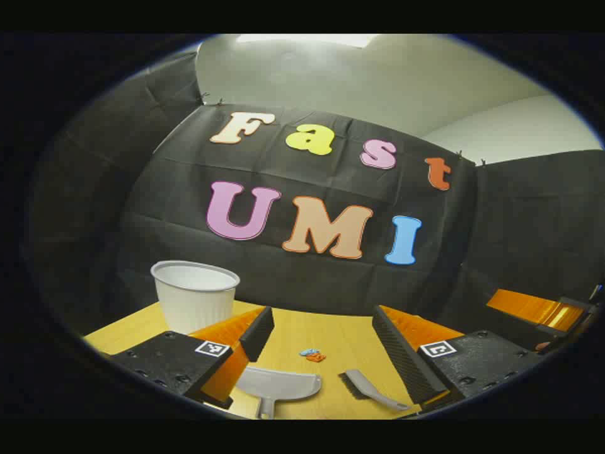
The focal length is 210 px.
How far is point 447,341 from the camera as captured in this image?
0.185 feet

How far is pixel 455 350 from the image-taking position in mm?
48

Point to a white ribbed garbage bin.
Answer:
(195, 295)

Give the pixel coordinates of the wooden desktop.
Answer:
(336, 328)

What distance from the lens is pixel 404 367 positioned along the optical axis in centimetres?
6.3

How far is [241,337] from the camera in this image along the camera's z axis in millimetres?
87

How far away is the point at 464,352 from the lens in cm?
4.4

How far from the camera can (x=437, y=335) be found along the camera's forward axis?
71 millimetres
